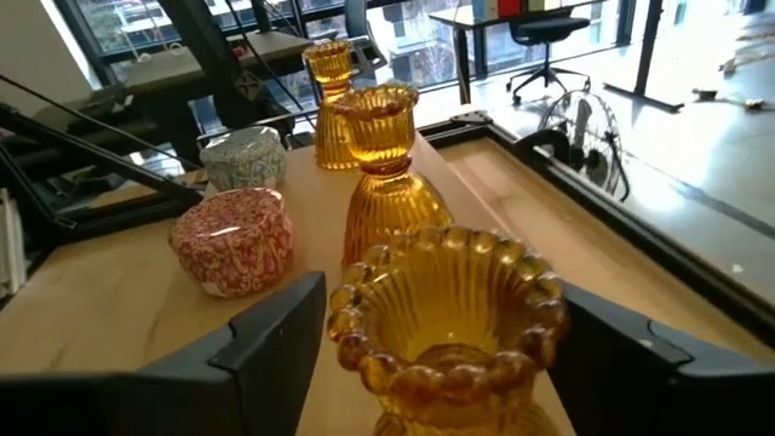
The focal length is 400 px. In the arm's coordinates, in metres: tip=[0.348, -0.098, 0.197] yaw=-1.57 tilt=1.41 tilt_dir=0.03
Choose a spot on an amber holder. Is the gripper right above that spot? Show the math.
Amber holder: pixel (448, 321)
Where the gripper would land: (433, 286)
Gap right in the picture ~ 0.003 m
Gap up in the picture ~ -0.011 m
Picture right, in the arm's axes = (cos(yaw), sin(yaw)) = (cos(-1.57), sin(-1.57)) = (0.001, -1.000)
Picture up, in the arm's axes = (-sin(yaw), cos(yaw)) = (1.000, 0.001)
Move = gap right * picture right + gap up * picture up = 0.003 * (0.001, -1.000) + (-0.011) * (1.000, 0.001) = (-0.011, -0.003) m
Goal = tip + move = (0.348, -0.098) + (-0.011, -0.003) = (0.337, -0.101) m
Distance to move = sqrt((-0.011)**2 + (-0.003)**2) = 0.011 m
Lined up (within 0.02 m)? 0.011 < 0.02, so yes
